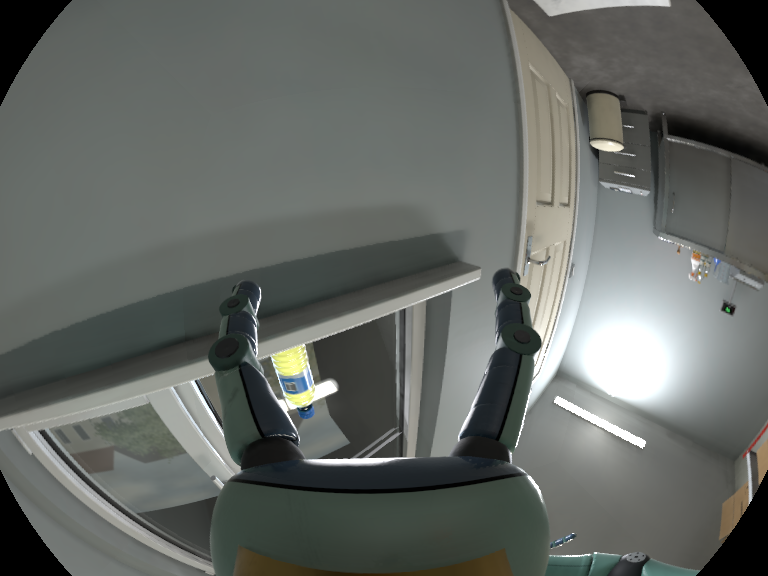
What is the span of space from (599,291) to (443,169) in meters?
2.429

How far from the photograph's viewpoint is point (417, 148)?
0.420 meters

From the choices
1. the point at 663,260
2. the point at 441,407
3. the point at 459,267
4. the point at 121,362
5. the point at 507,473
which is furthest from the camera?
the point at 663,260

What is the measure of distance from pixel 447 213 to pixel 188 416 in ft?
2.230

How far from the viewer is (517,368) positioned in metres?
0.050

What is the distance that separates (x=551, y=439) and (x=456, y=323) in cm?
206.3

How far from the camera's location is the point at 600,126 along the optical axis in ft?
3.086

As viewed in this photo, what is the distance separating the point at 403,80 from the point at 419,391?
85.3 cm

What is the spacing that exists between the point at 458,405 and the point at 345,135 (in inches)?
35.23

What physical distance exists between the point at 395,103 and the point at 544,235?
854mm

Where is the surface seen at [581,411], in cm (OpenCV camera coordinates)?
(193.6, 121.1, 177.6)

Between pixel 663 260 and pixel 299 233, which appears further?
pixel 663 260

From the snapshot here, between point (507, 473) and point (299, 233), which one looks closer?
point (507, 473)

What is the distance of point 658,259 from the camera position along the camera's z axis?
1.289 metres

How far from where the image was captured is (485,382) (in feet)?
0.167

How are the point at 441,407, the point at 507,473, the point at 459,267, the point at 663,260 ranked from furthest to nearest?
the point at 663,260
the point at 441,407
the point at 459,267
the point at 507,473

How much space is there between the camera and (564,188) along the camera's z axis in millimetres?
987

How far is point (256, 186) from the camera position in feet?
0.949

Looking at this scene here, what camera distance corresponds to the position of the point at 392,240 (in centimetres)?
44.9

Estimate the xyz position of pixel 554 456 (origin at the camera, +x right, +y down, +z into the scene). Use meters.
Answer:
(1.434, 1.417, 1.484)

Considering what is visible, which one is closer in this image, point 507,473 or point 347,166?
point 507,473

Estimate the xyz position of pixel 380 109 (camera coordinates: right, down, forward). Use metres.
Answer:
(-0.006, -0.296, 0.353)

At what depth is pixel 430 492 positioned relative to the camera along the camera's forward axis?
2.4 cm
